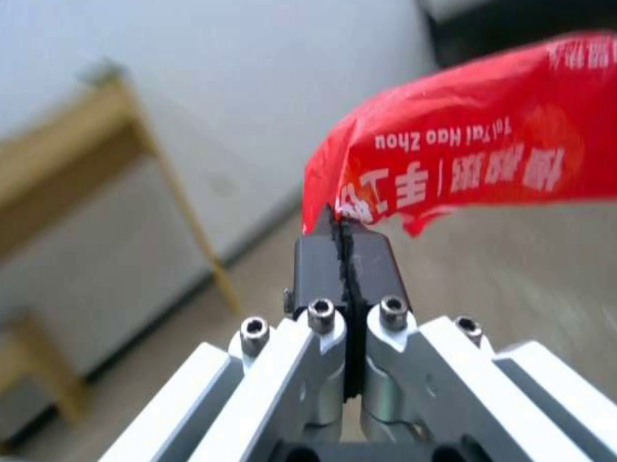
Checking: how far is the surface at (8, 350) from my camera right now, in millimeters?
approximately 1205 mm
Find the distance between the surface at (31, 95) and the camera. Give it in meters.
approximately 1.259 m
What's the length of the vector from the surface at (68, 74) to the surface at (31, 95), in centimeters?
approximately 14.2 cm
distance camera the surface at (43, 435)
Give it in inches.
approximately 52.5 in
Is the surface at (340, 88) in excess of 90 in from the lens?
no
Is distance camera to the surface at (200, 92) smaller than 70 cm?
no
